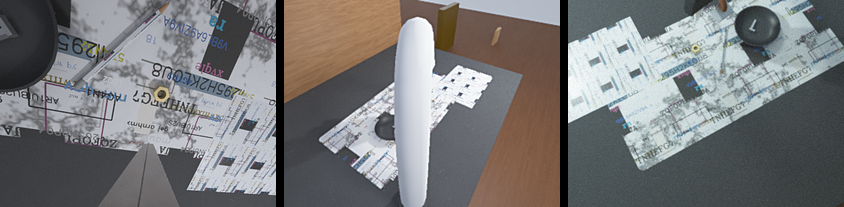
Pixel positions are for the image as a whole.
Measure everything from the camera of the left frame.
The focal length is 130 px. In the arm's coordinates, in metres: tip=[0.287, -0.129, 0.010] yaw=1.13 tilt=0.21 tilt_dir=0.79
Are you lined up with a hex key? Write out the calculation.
Hex key: pixel (4, 29)
Spot straight below the gripper: (141, 110)
Gap right in the picture ~ -0.122 m
Gap up in the picture ~ 0.094 m
Picture right, in the arm's axes = (cos(yaw), sin(yaw)) = (cos(1.13), sin(1.13)) = (0.427, 0.904)
Picture up, in the arm's axes = (-sin(yaw), cos(yaw)) = (-0.904, 0.427)
Move = gap right * picture right + gap up * picture up = -0.122 * (0.427, 0.904) + 0.094 * (-0.904, 0.427) = (-0.137, -0.070) m
Goal = tip + move = (0.287, -0.129) + (-0.137, -0.070) = (0.150, -0.199) m
Distance to move = sqrt((-0.137)**2 + (-0.070)**2) = 0.154 m
Lined up (within 0.02 m)? 0.154 >= 0.02, so no
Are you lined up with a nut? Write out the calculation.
Nut: pixel (165, 95)
Spot straight below the gripper: (141, 110)
Gap right in the picture ~ 0.034 m
Gap up in the picture ~ 0.020 m
Picture right, in the arm's axes = (cos(yaw), sin(yaw)) = (cos(1.13), sin(1.13)) = (0.427, 0.904)
Picture up, in the arm's axes = (-sin(yaw), cos(yaw)) = (-0.904, 0.427)
Move = gap right * picture right + gap up * picture up = 0.034 * (0.427, 0.904) + 0.020 * (-0.904, 0.427) = (-0.004, 0.039) m
Goal = tip + move = (0.287, -0.129) + (-0.004, 0.039) = (0.283, -0.090) m
Distance to move = sqrt((-0.004)**2 + 0.039**2) = 0.039 m
Lined up (within 0.02 m)? 0.039 >= 0.02, so no
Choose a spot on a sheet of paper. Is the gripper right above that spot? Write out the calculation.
Sheet of paper: pixel (257, 150)
Spot straight below the gripper: (141, 110)
Gap right in the picture ~ 0.229 m
Gap up in the picture ~ -0.105 m
Picture right, in the arm's axes = (cos(yaw), sin(yaw)) = (cos(1.13), sin(1.13)) = (0.427, 0.904)
Picture up, in the arm's axes = (-sin(yaw), cos(yaw)) = (-0.904, 0.427)
Move = gap right * picture right + gap up * picture up = 0.229 * (0.427, 0.904) + (-0.105) * (-0.904, 0.427) = (0.193, 0.162) m
Goal = tip + move = (0.287, -0.129) + (0.193, 0.162) = (0.480, 0.033) m
Distance to move = sqrt(0.193**2 + 0.162**2) = 0.252 m
Lined up (within 0.02 m)? 0.252 >= 0.02, so no
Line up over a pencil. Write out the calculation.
Pencil: pixel (121, 46)
Spot straight below the gripper: (141, 110)
Gap right in the picture ~ -0.018 m
Gap up in the picture ~ 0.080 m
Picture right, in the arm's axes = (cos(yaw), sin(yaw)) = (cos(1.13), sin(1.13)) = (0.427, 0.904)
Picture up, in the arm's axes = (-sin(yaw), cos(yaw)) = (-0.904, 0.427)
Move = gap right * picture right + gap up * picture up = -0.018 * (0.427, 0.904) + 0.080 * (-0.904, 0.427) = (-0.080, 0.018) m
Goal = tip + move = (0.287, -0.129) + (-0.080, 0.018) = (0.207, -0.111) m
Distance to move = sqrt((-0.080)**2 + 0.018**2) = 0.082 m
Lined up to begin with (within 0.02 m)? 0.082 >= 0.02, so no
